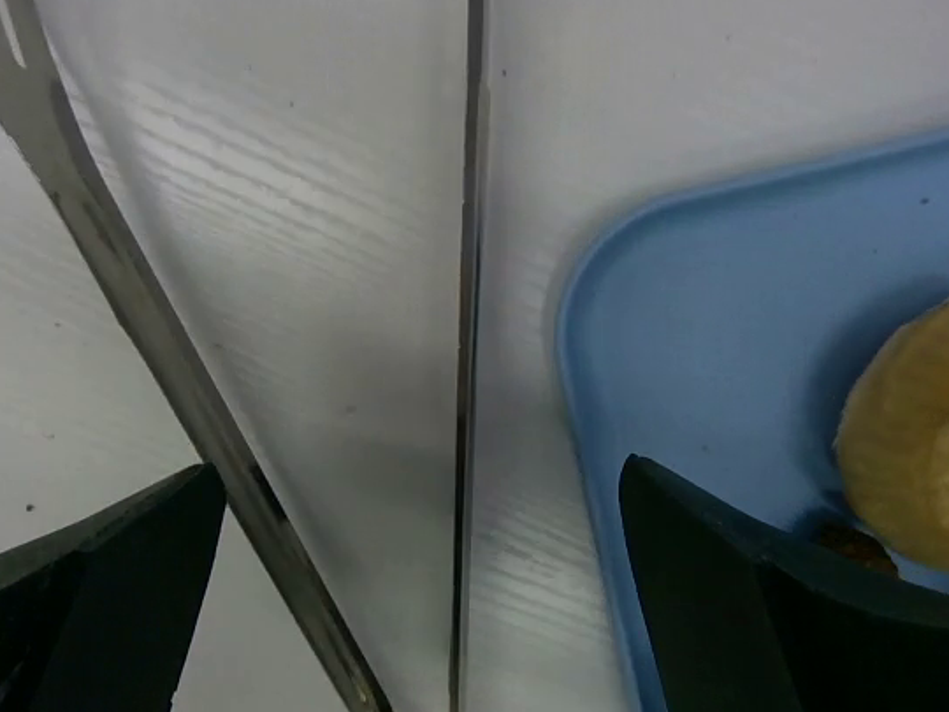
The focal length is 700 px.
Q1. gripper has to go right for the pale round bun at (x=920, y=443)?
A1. Yes.

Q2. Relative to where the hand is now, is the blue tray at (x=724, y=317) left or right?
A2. For the blue tray at (x=724, y=317), it's right.

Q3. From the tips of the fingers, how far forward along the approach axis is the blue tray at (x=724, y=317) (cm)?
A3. Roughly 4.6 centimeters.

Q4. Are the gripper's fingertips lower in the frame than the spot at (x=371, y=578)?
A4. No.

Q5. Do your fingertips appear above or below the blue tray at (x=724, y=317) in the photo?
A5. In the photo, the fingertips are below the blue tray at (x=724, y=317).

